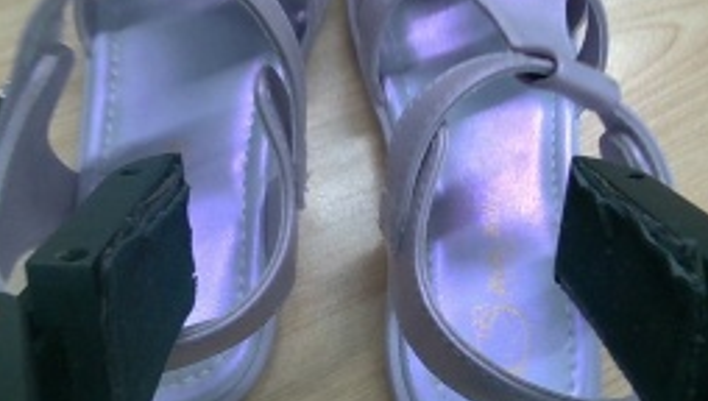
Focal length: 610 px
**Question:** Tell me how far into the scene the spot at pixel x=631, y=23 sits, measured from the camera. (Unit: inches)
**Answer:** 8.3 in.

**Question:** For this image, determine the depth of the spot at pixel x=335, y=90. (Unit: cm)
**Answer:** 18.7 cm.

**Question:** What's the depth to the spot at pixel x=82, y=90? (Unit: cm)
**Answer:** 17.5 cm.

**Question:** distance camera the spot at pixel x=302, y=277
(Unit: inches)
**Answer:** 6.5 in.

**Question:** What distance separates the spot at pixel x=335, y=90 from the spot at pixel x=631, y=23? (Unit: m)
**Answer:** 0.107 m.

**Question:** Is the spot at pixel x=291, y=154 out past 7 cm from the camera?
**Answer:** Yes.

